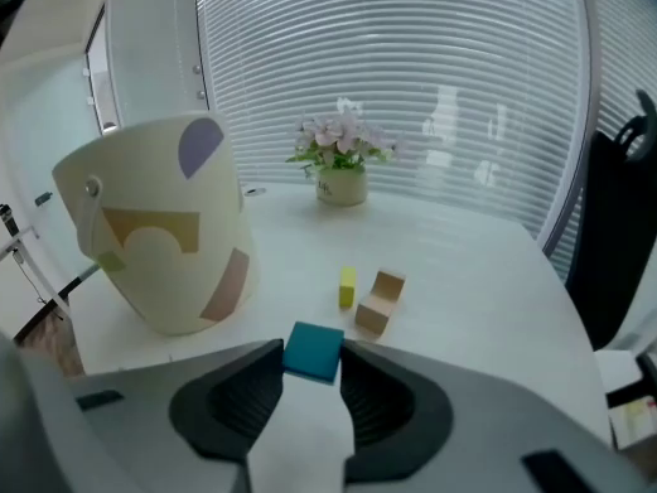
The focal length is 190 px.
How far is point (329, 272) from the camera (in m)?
0.24
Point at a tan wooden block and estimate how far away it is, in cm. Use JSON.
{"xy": [380, 303], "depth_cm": 16.9}
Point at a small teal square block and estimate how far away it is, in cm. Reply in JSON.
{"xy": [315, 351], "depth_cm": 10.6}
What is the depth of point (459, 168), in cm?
37.4
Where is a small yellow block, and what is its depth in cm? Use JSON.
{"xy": [348, 286], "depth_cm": 18.2}
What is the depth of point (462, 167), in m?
0.37
